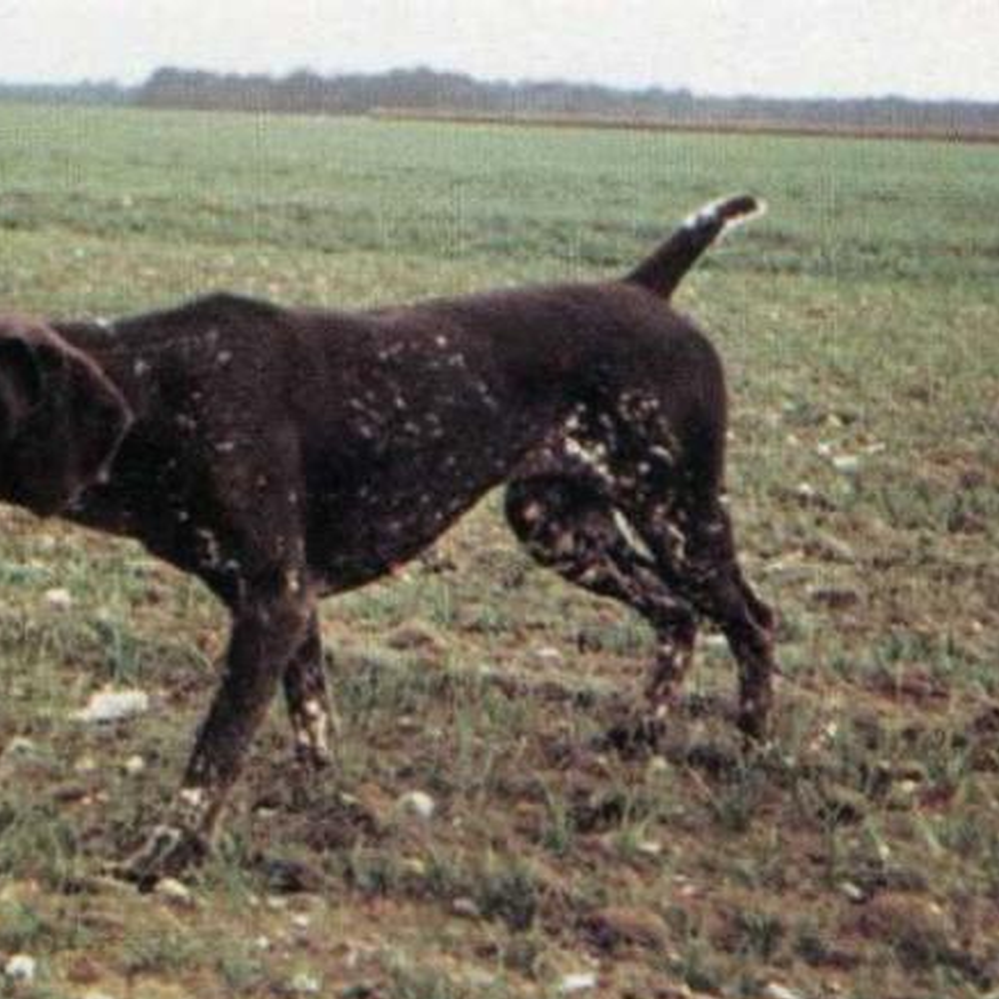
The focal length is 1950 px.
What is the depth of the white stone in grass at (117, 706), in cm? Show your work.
Edge pixels: (75, 712), (150, 702)
Physical size ~ 23.4 cm
Size in the image = sqrt((150 - 75)**2 + (712 - 702)**2) = 76 px
Depth = focal length * physical size / size in the image = 1950 * 23.4 / 76 = 600.4 cm
